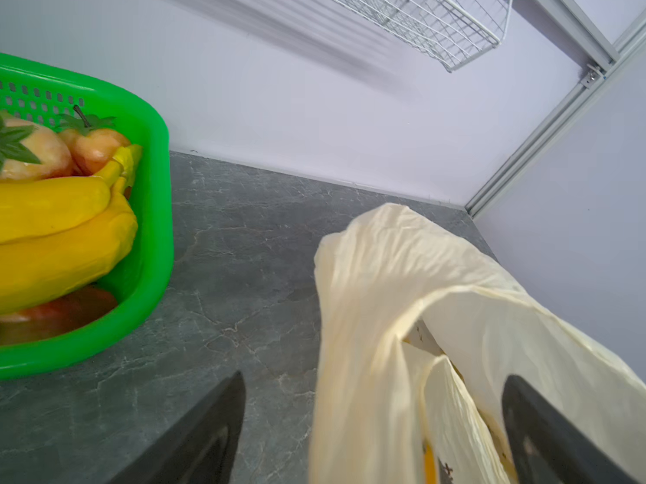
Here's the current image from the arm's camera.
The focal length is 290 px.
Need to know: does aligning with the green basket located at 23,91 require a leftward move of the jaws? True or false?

True.

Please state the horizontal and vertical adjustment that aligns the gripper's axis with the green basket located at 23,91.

Left 30.2 centimetres, up 7.4 centimetres.

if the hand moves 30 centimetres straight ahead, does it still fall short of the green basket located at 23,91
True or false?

False.

